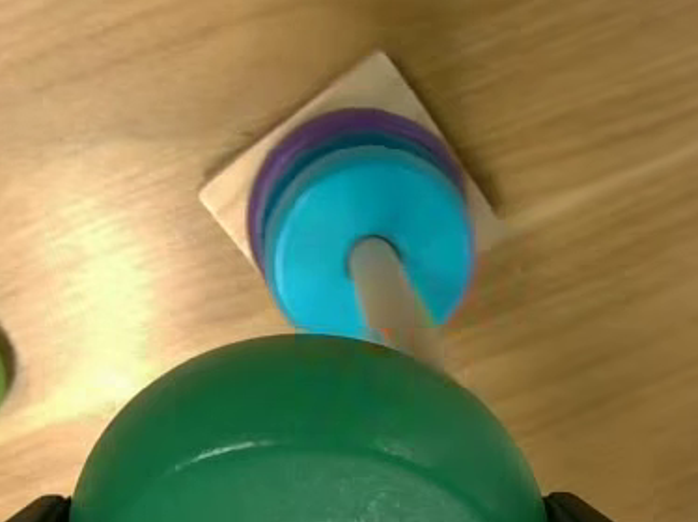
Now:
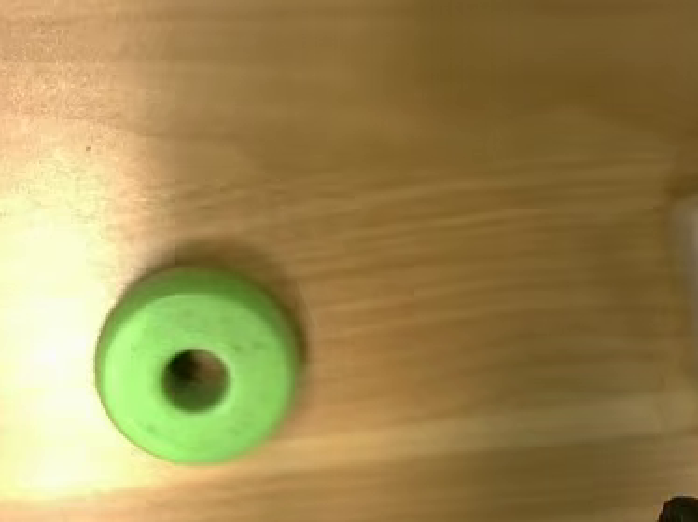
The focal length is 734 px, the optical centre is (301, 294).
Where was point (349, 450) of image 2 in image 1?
[72, 405]
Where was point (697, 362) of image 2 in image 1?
hidden
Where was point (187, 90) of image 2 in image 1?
out of view
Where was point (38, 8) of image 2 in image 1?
out of view
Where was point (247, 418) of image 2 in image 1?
out of view
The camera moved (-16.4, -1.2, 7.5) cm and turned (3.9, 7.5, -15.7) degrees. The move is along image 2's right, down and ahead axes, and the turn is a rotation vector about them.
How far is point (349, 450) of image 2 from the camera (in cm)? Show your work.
In image 1: (72, 405)
Lens distortion: small
Corrected for the turn = (72, 405) rotated by (-3.9, -7.5, 15.7) degrees = (-71, 379)
Shift in x = -71 − 349 = -420 px
Pixels from centre = -71 − 301 = -372 px
Depth = (focal length × move right − pixels from centre × move ahead) ÷ shift = (734 × (-16.4) − (-372) × 7.5) ÷ (-420) = (-12037.6 − (-2790)) ÷ (-420) = -9247.6 ÷ (-420) = 22.0 cm
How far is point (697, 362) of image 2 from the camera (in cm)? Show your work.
In image 1: hidden, so can't triangulate
Estimated depth ≈ 21.9 cm
